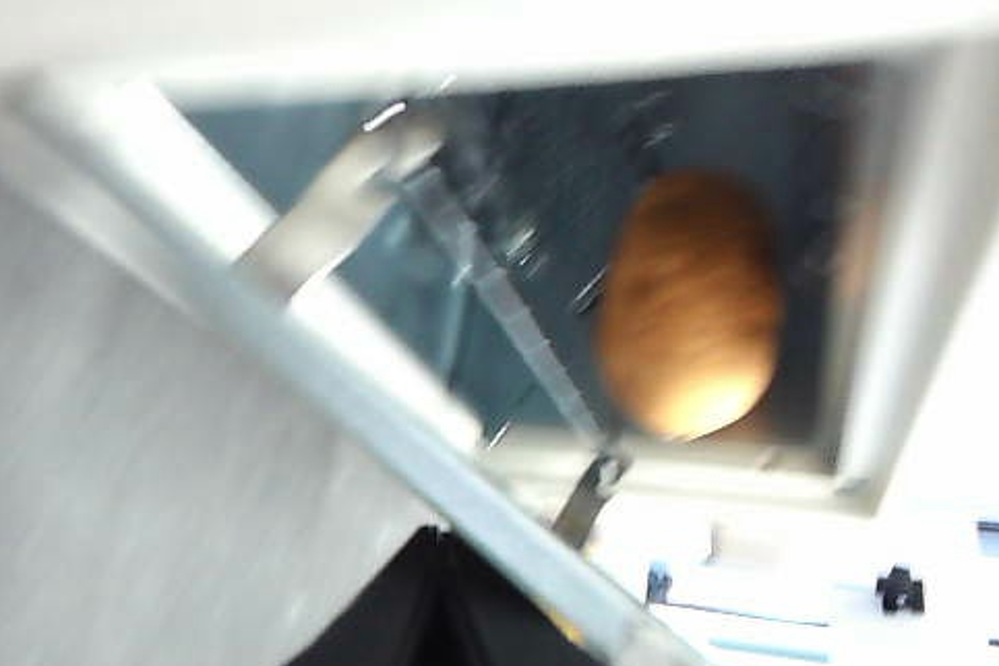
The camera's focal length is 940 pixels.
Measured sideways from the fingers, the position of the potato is three inches to the right.
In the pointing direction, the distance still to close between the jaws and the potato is seven inches.
